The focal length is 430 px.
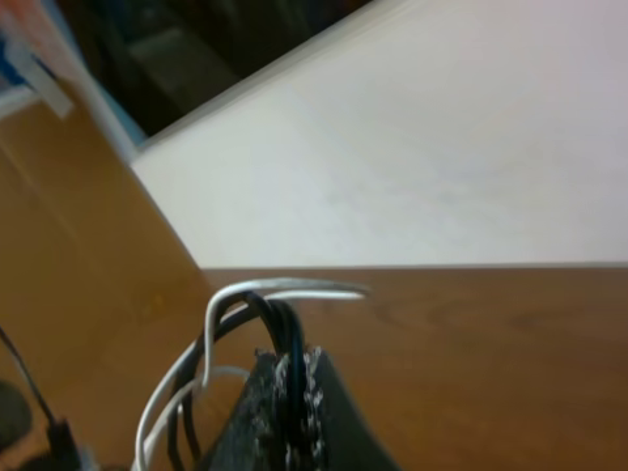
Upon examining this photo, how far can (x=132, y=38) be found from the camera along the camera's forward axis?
901 millimetres

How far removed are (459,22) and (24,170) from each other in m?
0.97

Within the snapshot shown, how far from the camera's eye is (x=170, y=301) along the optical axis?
110.6cm

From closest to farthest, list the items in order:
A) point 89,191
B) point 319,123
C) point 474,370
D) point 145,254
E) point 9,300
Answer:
point 474,370
point 319,123
point 9,300
point 89,191
point 145,254

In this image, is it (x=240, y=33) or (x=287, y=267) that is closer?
(x=240, y=33)

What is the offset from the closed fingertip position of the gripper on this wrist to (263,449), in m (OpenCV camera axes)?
(-0.001, -0.004, -0.035)

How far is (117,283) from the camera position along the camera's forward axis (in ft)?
3.51

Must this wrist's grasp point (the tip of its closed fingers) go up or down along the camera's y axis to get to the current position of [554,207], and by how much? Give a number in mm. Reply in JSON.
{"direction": "up", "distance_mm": 67}

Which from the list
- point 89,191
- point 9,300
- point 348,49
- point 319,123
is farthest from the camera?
point 89,191

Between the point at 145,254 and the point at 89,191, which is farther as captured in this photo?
the point at 145,254

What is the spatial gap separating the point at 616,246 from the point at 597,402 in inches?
7.78

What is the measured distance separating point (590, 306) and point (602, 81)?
229 mm

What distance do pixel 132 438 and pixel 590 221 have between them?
27.52 inches

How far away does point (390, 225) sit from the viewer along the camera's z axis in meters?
0.68

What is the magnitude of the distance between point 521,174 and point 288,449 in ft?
1.70

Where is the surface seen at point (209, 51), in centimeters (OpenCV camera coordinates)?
(-19.5, -34.3, 77.8)

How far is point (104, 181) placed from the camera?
1.06m

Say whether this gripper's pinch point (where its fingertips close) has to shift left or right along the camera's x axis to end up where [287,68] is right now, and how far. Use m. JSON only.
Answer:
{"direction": "left", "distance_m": 0.034}

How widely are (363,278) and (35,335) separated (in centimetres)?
76.9

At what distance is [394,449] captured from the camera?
427mm

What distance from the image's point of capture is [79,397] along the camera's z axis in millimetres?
867

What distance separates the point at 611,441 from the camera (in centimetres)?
34.7

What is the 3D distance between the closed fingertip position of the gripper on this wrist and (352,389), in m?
0.46

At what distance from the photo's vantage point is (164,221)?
1.17 metres

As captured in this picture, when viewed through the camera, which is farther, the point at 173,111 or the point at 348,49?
the point at 173,111

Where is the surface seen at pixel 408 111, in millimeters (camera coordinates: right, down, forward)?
(119, -156, 542)

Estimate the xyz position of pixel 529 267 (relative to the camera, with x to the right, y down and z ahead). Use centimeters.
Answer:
(27.9, 4.2, 56.7)
